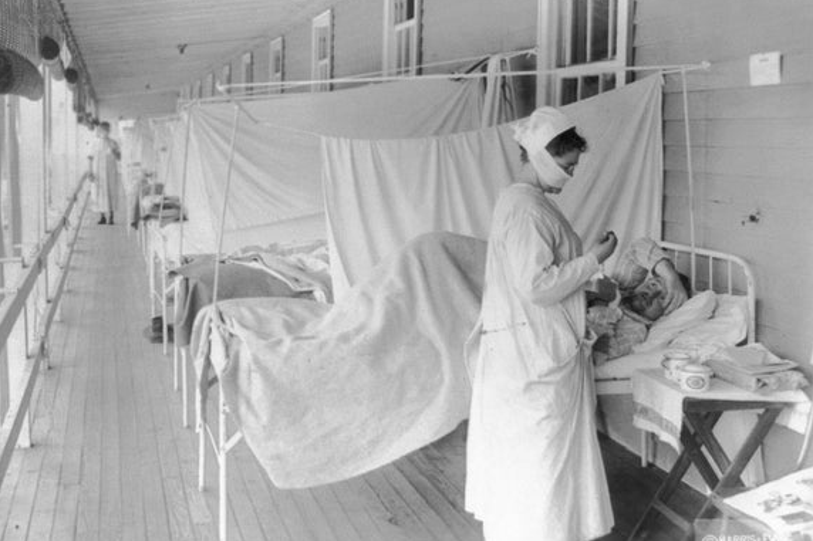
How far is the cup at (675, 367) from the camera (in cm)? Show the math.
Opposite edges: (661, 360), (691, 360)
Physical span ≈ 10.7 cm
Span in pixels = 691 - 661 = 30 px
Focal length ≈ 880 px
Distance from the camera = focal length · physical span / span in pixels = 880 · 10.7 / 30 = 313.9 cm
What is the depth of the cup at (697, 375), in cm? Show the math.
Opposite edges: (679, 377), (712, 377)
Physical span ≈ 11.2 cm
Span in pixels = 712 - 679 = 33 px
Distance from the camera = focal length · physical span / span in pixels = 880 · 11.2 / 33 = 298.7 cm
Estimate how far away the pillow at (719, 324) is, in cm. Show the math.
Opposite edges: (674, 339), (748, 339)
Physical span ≈ 30.1 cm
Span in pixels = 748 - 674 = 74 px
Distance from the camera = focal length · physical span / span in pixels = 880 · 30.1 / 74 = 357.9 cm
